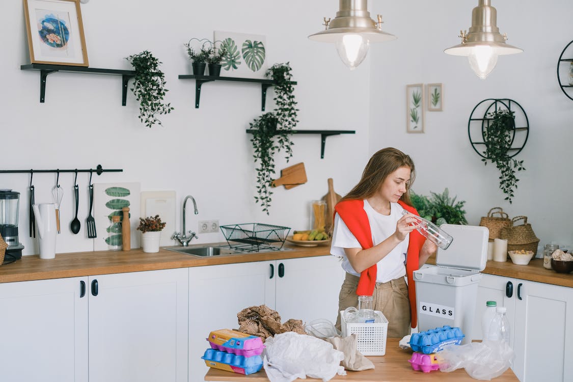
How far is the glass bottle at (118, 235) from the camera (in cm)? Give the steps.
Endpoints: (115, 215), (115, 249)
Physical size ≈ 22.5 cm
Size in pixels = 249 − 215 = 34 px
Focal length ≈ 600 px
Distance = focal length × physical size ÷ size in pixels = 600 × 22.5 ÷ 34 = 397.1 cm
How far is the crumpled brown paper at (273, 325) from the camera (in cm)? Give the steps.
Endpoints: (237, 330), (302, 320)
Physical size ≈ 25.3 cm
Size in pixels = √((302 − 237)² + (330 − 320)²) = 66 px
Distance = focal length × physical size ÷ size in pixels = 600 × 25.3 ÷ 66 = 230.0 cm
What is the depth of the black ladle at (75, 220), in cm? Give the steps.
Endpoints: (75, 184), (75, 234)
Physical size ≈ 31.5 cm
Size in pixels = 234 − 184 = 50 px
Distance = focal length × physical size ÷ size in pixels = 600 × 31.5 ÷ 50 = 378.0 cm
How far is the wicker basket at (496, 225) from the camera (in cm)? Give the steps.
Endpoints: (488, 238), (510, 219)
Physical size ≈ 19.0 cm
Size in pixels = √((510 − 488)² + (238 − 219)²) = 29 px
Distance = focal length × physical size ÷ size in pixels = 600 × 19.0 ÷ 29 = 393.1 cm
